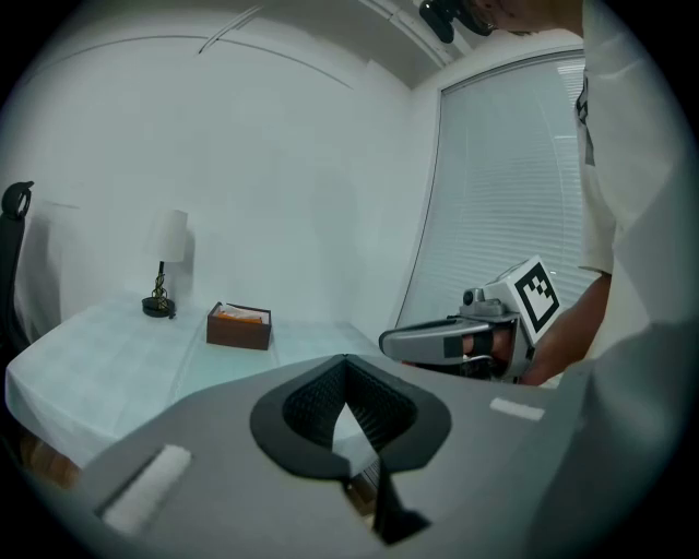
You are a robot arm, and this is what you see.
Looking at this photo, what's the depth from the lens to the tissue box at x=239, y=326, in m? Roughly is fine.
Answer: 0.44m
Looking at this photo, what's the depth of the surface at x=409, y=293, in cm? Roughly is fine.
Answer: 74cm
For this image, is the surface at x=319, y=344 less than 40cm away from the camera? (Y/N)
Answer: N
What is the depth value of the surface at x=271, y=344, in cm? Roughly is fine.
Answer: 53cm
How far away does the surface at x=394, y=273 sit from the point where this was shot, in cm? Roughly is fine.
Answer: 79cm
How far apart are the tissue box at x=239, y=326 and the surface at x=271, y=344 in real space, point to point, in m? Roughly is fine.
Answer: 0.14m
